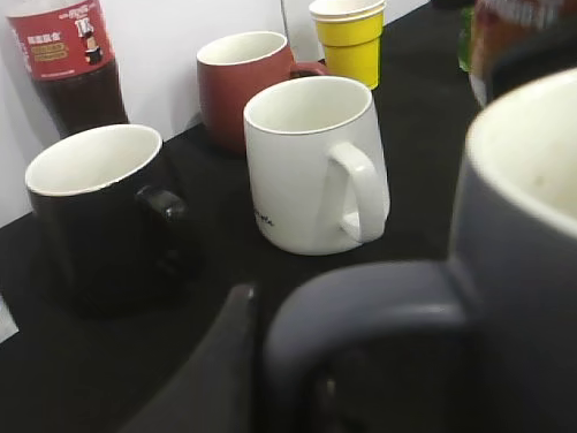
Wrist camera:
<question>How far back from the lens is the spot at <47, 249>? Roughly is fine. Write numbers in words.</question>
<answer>thirty-three centimetres</answer>
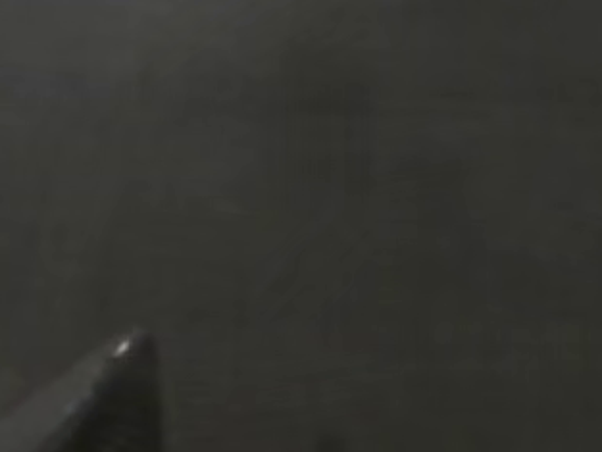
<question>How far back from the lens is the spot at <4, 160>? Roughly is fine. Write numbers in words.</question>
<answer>thirty-seven centimetres</answer>
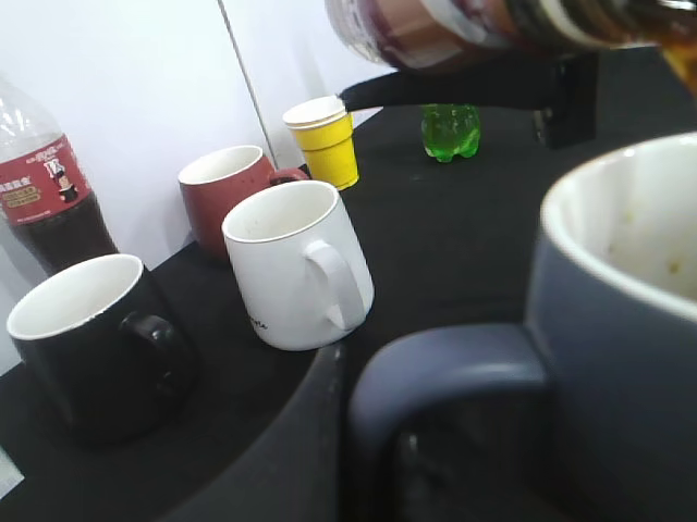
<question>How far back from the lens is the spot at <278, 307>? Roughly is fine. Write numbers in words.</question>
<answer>thirty-four centimetres</answer>
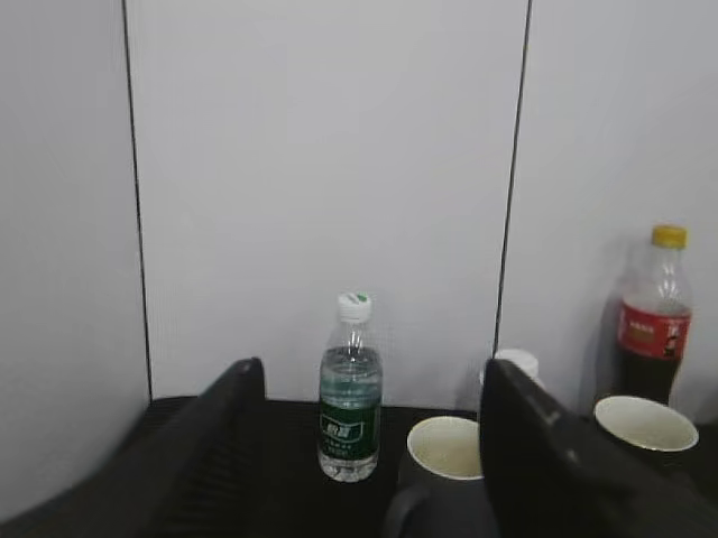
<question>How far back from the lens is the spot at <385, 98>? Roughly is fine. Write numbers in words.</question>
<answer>fifty-seven centimetres</answer>
